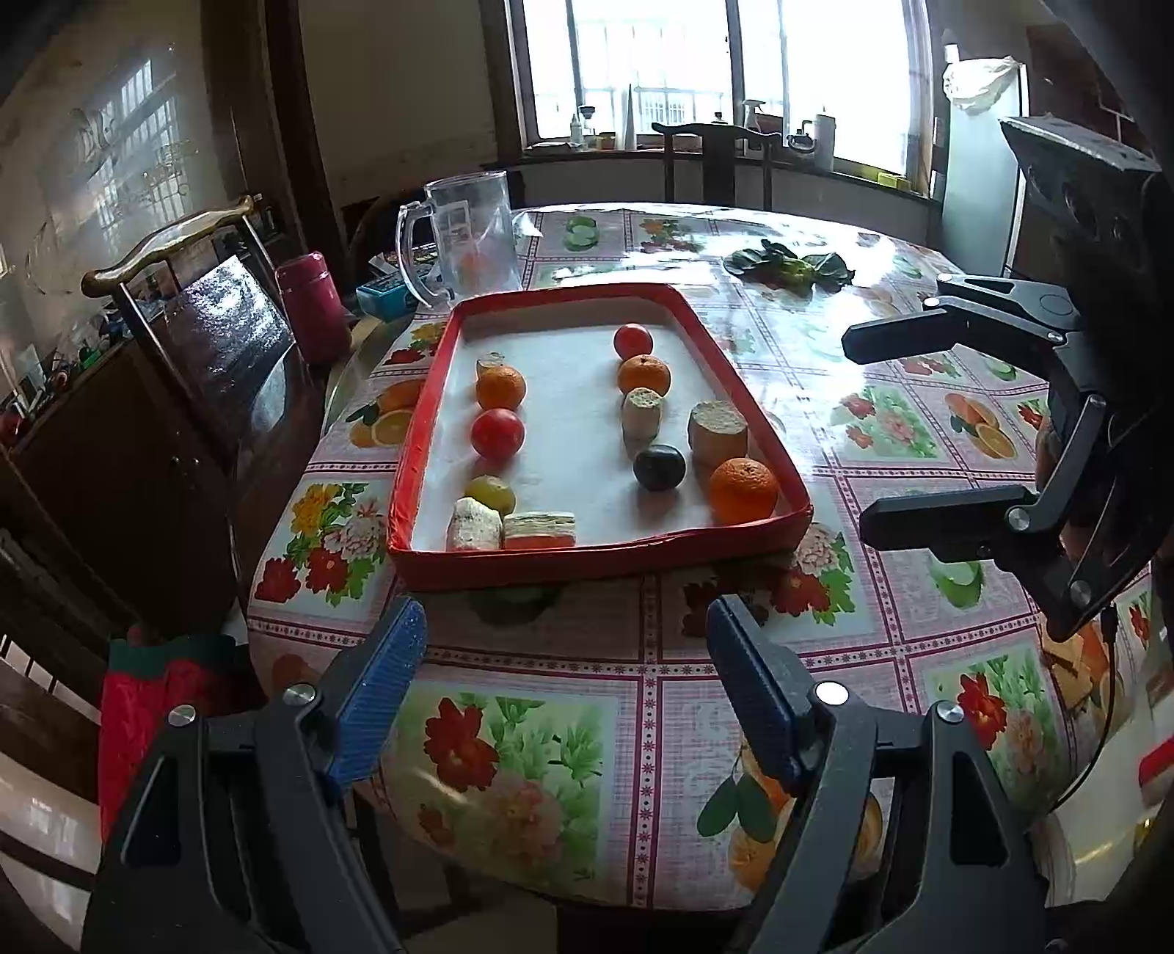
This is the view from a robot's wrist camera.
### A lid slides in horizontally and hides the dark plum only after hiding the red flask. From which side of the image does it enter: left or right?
Left.

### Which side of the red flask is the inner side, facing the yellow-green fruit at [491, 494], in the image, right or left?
Right.

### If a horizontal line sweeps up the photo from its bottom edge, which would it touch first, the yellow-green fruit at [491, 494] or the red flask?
The yellow-green fruit.

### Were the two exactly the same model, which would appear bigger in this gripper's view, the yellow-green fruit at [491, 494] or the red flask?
The yellow-green fruit.

